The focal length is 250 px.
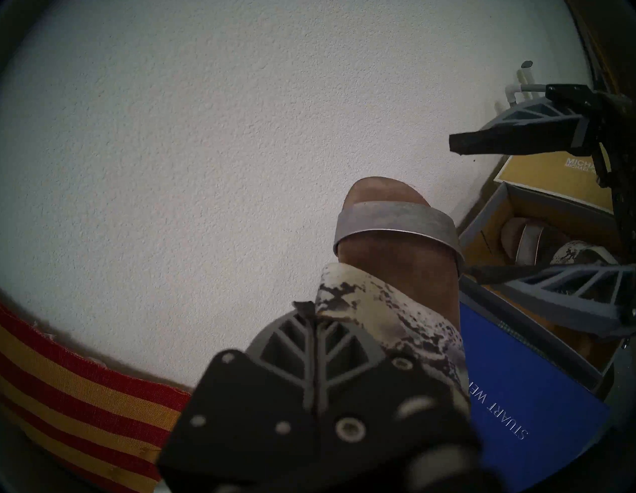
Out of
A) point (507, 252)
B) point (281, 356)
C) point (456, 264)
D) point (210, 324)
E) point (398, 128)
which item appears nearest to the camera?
point (281, 356)

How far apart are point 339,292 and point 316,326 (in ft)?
0.069

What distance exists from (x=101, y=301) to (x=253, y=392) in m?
0.274

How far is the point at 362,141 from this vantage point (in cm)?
30.8

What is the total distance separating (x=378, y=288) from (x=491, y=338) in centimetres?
27.2

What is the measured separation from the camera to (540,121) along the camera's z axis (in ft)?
0.368

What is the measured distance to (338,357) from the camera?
0.080m

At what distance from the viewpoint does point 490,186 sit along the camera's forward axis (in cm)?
47.6

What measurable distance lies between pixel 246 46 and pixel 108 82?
0.135m

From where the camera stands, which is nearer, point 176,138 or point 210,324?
point 176,138

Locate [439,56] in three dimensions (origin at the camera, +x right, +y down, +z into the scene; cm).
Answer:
(18.2, -28.3, 31.6)

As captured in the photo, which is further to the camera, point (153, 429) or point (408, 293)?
point (153, 429)

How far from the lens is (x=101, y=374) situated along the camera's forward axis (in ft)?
0.775

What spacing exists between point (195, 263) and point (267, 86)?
0.205 metres

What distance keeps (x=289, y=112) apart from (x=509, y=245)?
0.407m

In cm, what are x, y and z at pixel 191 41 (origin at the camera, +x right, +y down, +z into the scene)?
(-11.8, -19.2, 18.9)

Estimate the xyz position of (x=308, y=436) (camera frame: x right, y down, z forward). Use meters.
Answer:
(-0.002, 0.042, 0.049)

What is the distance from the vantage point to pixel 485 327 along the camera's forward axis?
0.991 feet

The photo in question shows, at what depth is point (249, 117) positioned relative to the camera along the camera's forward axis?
0.239 meters

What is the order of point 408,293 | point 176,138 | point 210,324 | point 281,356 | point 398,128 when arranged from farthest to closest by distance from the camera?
1. point 398,128
2. point 210,324
3. point 176,138
4. point 408,293
5. point 281,356

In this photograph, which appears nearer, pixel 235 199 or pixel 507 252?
pixel 235 199

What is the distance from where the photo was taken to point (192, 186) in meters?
0.237

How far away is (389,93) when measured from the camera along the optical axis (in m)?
0.301
